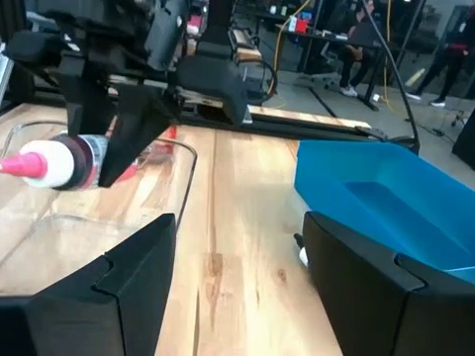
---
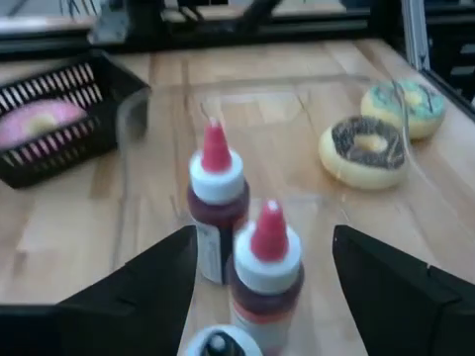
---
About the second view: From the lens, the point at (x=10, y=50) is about 0.44 meters away.
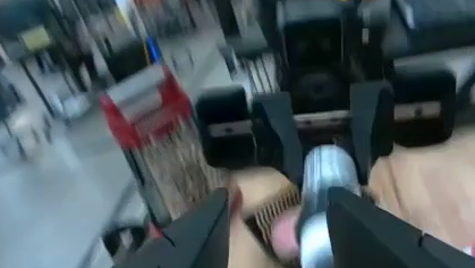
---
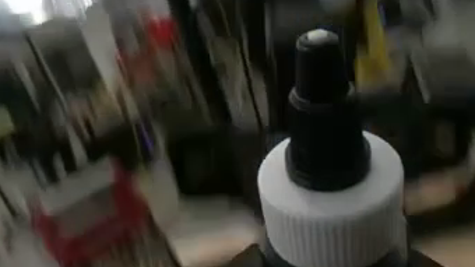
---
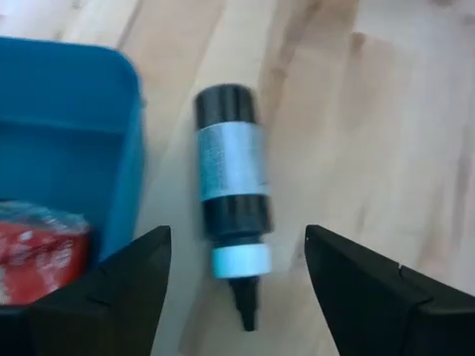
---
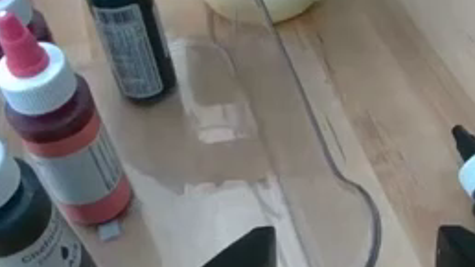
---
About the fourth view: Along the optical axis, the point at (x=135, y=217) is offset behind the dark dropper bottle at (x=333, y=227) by 0.47 meters.
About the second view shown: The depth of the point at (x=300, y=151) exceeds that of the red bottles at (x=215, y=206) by 0.16 meters.
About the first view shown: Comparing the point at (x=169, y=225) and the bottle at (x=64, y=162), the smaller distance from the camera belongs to the point at (x=169, y=225).
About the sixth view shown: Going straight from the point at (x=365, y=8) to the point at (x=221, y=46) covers 0.10 meters.
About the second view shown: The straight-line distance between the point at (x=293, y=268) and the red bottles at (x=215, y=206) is 0.06 meters.
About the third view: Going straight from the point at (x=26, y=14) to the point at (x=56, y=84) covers 0.78 meters.
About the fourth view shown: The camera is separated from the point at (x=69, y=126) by 4.17 meters.
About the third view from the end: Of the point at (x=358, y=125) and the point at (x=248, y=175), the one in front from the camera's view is the point at (x=358, y=125).
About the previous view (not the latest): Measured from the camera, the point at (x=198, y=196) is 0.18 meters away.
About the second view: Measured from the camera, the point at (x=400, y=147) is 0.28 meters away.
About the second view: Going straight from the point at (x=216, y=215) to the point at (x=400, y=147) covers 0.20 meters.
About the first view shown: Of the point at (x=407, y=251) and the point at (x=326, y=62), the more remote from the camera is the point at (x=326, y=62).
